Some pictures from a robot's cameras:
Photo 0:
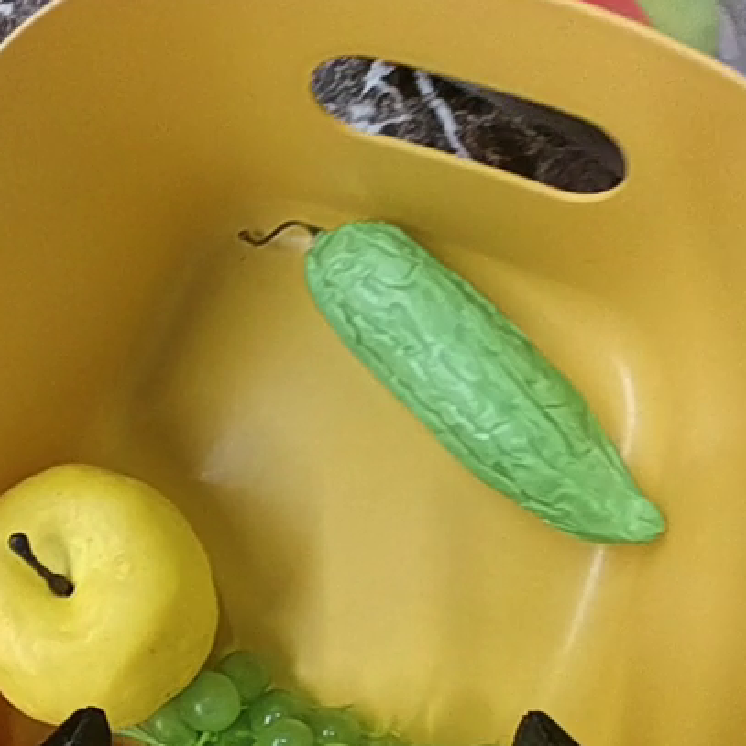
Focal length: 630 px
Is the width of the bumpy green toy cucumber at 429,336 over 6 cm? no
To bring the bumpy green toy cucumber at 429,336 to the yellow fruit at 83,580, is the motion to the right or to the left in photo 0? left
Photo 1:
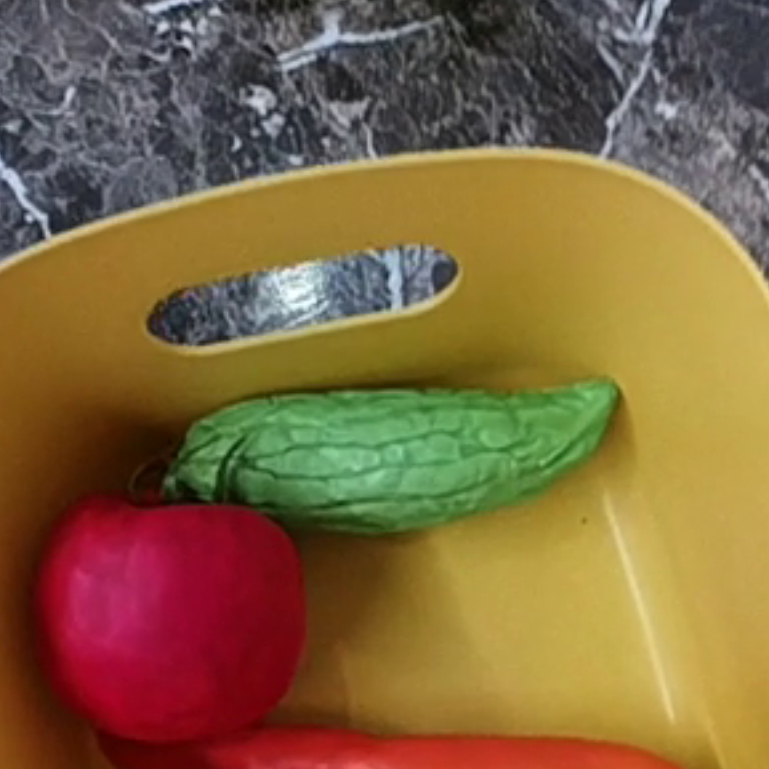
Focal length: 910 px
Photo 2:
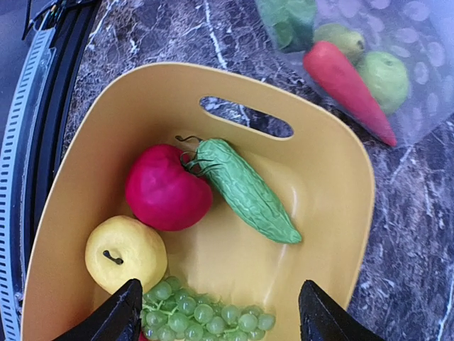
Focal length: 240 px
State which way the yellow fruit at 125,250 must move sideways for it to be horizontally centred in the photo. right
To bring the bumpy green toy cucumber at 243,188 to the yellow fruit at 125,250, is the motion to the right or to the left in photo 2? left
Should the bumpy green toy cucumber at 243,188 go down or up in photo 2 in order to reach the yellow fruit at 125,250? down
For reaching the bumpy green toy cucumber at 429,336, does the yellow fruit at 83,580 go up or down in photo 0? up
